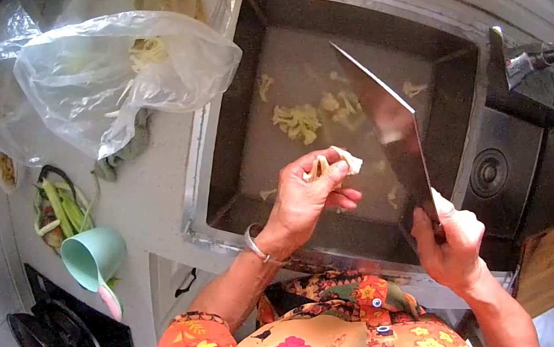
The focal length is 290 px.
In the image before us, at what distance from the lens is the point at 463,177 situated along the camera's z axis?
0.366 meters

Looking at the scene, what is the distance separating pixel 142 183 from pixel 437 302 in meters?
0.578

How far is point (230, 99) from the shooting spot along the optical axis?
21.24 inches

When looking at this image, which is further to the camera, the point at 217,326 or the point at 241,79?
the point at 241,79

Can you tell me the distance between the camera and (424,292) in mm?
434

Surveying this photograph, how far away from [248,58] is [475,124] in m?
0.423

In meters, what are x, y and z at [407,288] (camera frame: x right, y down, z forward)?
(0.220, 0.200, 0.425)

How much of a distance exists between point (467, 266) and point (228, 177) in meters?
0.451

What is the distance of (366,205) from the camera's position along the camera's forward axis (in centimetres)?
54.3

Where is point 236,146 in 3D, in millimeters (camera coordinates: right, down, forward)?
(-79, -52, 556)

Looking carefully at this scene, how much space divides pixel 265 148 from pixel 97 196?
1.121 ft

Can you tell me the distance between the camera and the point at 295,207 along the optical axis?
0.976 feet

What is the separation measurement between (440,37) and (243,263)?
0.529 m

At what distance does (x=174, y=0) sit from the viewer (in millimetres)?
302

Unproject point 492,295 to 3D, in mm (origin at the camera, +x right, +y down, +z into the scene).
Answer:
(238, 141, 231)

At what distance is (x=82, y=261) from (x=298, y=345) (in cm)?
37.3

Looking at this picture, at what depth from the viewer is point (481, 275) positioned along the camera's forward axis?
23.7cm

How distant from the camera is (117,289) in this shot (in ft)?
1.662

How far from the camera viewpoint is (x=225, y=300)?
311mm
